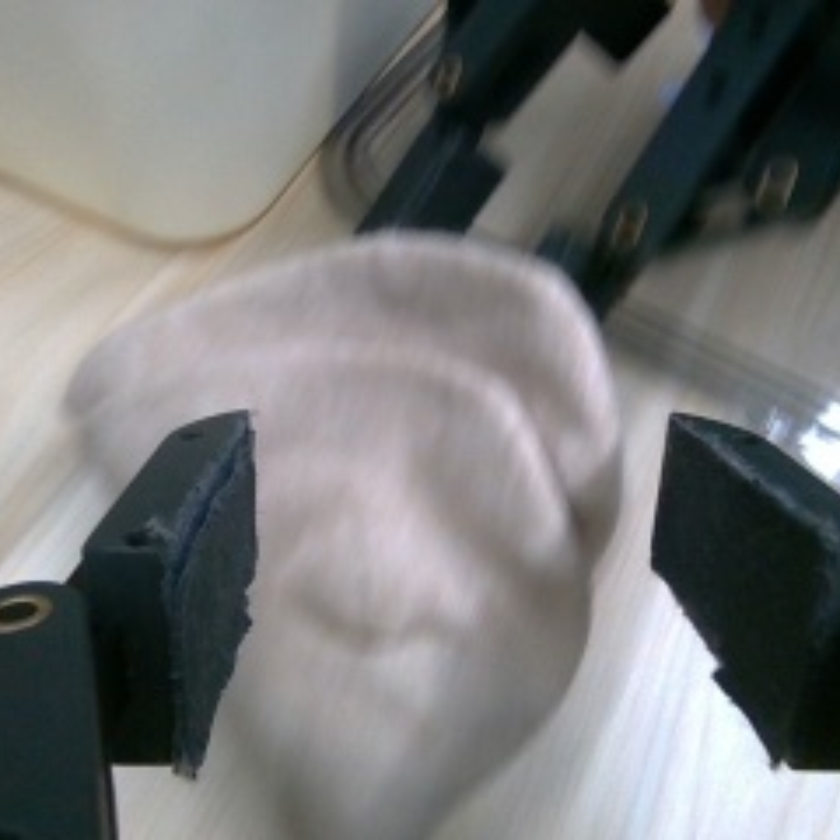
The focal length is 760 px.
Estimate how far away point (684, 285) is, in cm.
19.4
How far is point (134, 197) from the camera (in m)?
0.175
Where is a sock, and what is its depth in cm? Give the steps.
Position in the image: (404, 474)
Endpoints: (276, 263), (522, 742)
Size in pixels = √((522 − 276)² + (742 − 263)²) = 538 px
Physical size ≈ 8.1 cm
Distance from the camera = focal length × physical size ÷ size in pixels = 760 × 8.1 ÷ 538 = 11.4 cm
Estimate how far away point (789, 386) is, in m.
0.179
